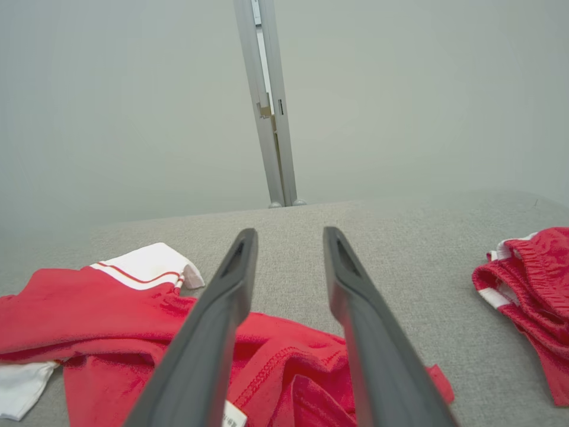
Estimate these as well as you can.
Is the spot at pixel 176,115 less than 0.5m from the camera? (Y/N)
N
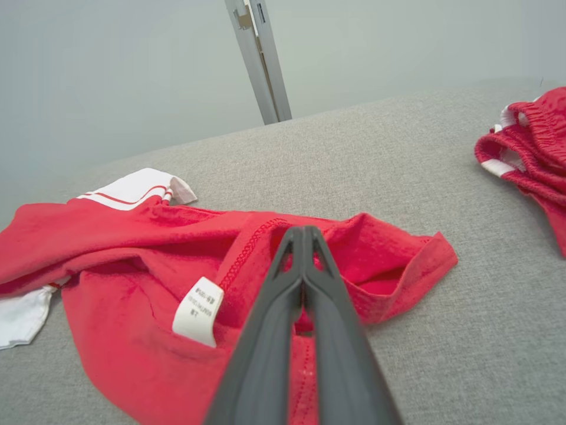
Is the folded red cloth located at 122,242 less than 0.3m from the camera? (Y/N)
Y
